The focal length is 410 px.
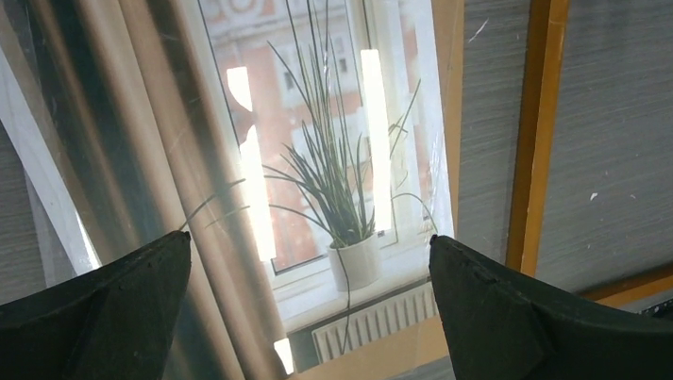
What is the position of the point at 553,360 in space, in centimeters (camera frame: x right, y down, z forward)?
(3.8, 3.0, 7.4)

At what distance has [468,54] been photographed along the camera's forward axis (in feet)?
1.113

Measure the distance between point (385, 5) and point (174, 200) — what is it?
206 mm

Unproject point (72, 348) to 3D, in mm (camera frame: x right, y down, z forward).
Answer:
(-50, 30, 74)

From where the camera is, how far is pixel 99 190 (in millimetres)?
259

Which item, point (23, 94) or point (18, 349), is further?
point (23, 94)

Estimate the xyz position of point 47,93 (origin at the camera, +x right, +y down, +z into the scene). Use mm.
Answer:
(-173, -58, 232)

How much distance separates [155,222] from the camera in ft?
0.915

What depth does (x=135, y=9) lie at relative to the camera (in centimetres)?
23.6

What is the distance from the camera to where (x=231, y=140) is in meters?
0.282

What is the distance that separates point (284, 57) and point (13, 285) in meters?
0.237

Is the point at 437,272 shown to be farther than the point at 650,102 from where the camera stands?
No

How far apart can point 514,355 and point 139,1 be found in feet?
0.856

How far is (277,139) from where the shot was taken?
0.295 m

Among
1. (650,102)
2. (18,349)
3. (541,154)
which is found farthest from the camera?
(650,102)

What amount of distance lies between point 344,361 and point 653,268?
1.422 ft

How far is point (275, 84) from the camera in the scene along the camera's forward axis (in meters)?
0.282

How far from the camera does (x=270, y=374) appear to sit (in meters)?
0.356

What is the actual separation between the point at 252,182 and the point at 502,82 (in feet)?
0.764

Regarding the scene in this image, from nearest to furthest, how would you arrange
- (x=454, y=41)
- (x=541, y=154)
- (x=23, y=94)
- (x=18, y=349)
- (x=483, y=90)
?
(x=18, y=349) < (x=23, y=94) < (x=454, y=41) < (x=483, y=90) < (x=541, y=154)

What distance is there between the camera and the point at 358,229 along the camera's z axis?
0.345 m

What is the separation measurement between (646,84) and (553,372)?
1.558 feet

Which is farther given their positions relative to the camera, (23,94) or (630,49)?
(630,49)
